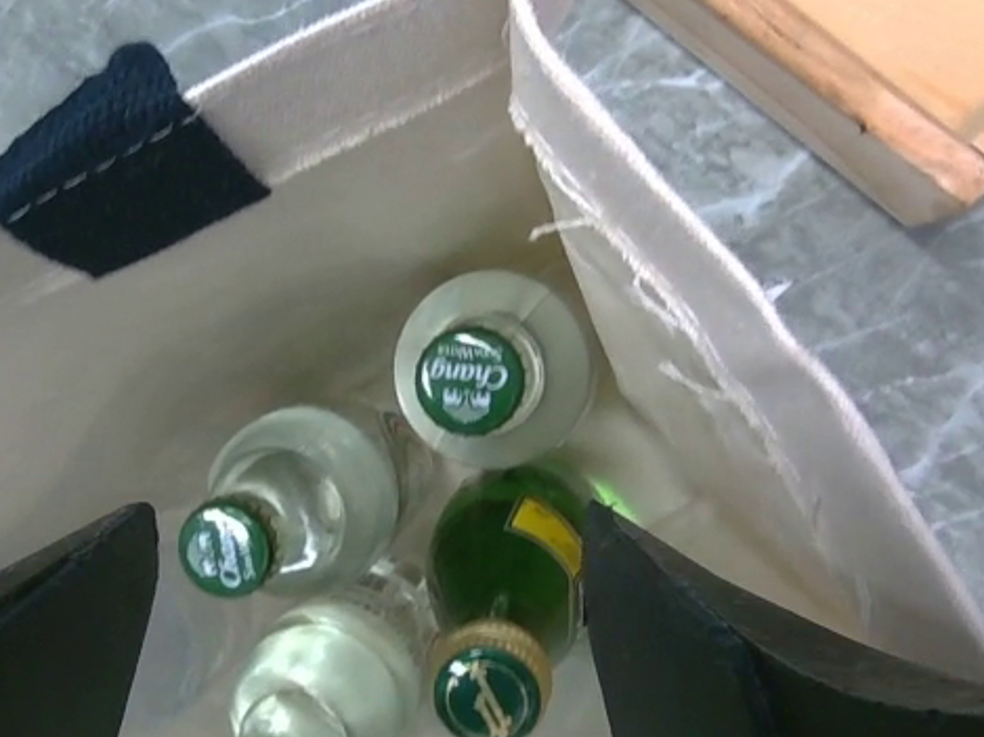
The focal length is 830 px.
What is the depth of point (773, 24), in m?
0.281
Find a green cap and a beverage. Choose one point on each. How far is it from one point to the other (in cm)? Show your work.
Green cap: pixel (468, 372), depth ~ 20.1 cm
Beverage: pixel (324, 708), depth ~ 25.6 cm
Offset in the image plane ~ 10.9 cm
Depth offset = 25.6 - 20.1 = 5.5 cm
Straight-line distance = sqrt(offset in the image plane**2 + depth offset**2) = sqrt(10.9**2 + 5.5**2) = 12.2 cm
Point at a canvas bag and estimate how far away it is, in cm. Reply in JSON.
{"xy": [11, 397], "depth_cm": 18.5}
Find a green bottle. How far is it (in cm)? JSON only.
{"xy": [506, 549], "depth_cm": 24.9}
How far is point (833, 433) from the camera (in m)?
0.113
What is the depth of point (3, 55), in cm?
40.5
